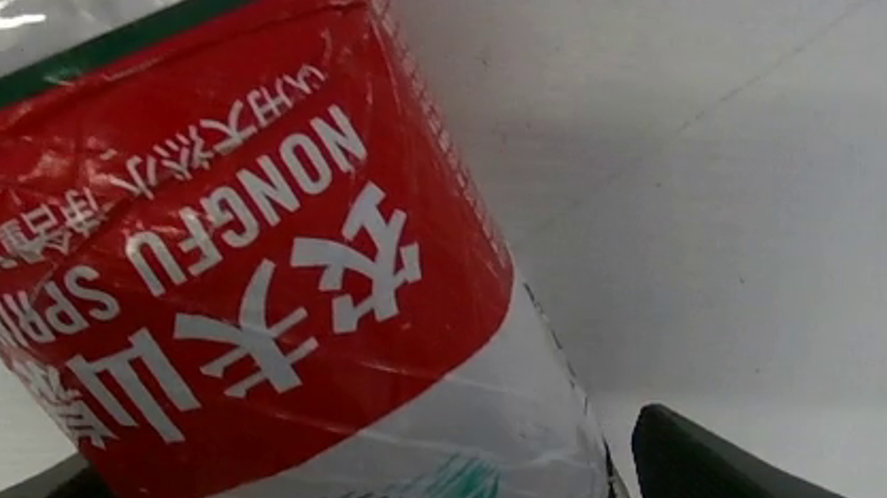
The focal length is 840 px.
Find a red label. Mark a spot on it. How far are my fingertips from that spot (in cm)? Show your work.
Where the fingertips would meet: pixel (406, 403), depth ≈ 14.9 cm
Red label: pixel (224, 245), depth ≈ 7.5 cm
Forward = object depth - fingertip depth = 7.5 - 14.9 = -7.4 cm
Right of the fingertips ≈ -1.6 cm
Down from the fingertips ≈ -2.3 cm
Total distance = √(forward² + right² + down²) = √((-7.4)² + (-1.6)² + (-2.3)²) = 7.9 cm
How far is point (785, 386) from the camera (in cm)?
16.2
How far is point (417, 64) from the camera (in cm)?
13.0
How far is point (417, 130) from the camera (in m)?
0.085
